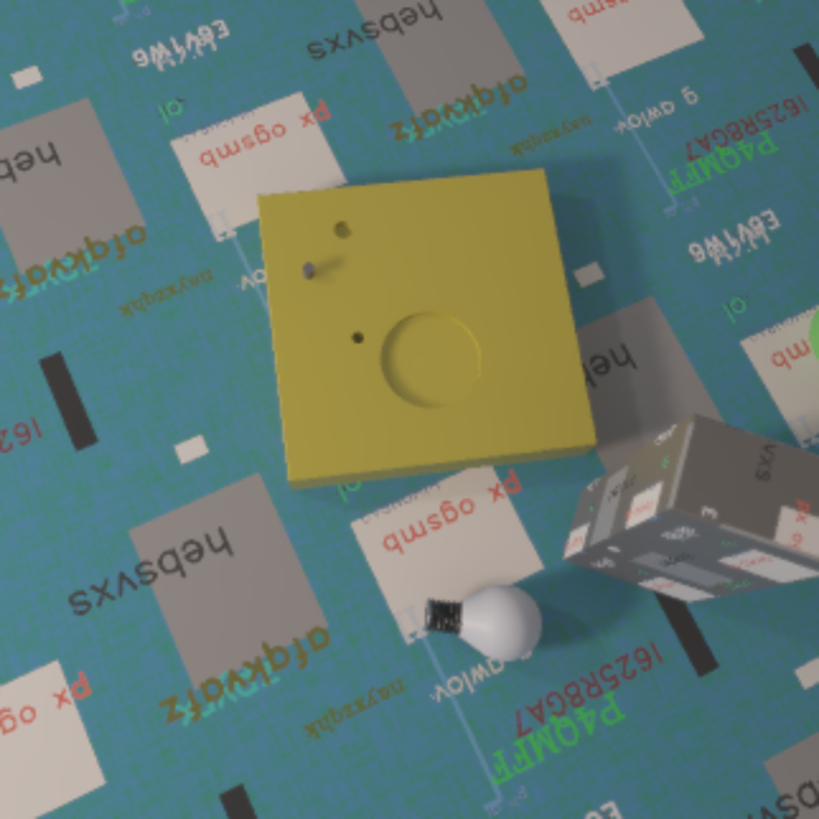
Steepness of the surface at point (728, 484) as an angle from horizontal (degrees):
0 deg
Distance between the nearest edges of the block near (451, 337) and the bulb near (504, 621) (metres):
0.052 meters
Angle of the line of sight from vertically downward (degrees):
16 deg
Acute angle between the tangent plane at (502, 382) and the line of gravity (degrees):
90 deg
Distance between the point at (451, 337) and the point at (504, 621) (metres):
0.122 meters
